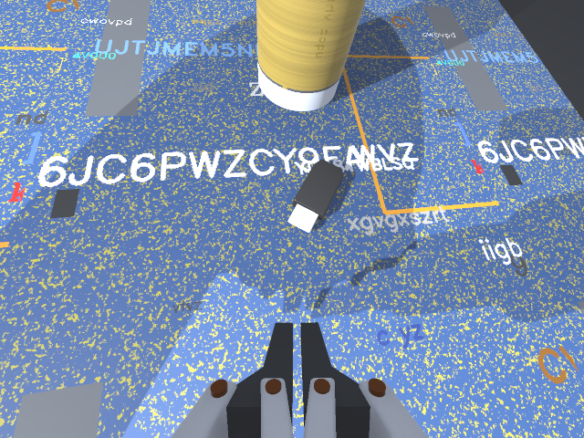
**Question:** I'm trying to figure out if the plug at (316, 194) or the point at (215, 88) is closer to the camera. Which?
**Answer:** the plug at (316, 194)

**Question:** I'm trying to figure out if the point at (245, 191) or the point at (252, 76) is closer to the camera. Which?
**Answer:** the point at (245, 191)

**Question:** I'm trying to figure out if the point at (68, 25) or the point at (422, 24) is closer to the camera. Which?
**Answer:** the point at (68, 25)

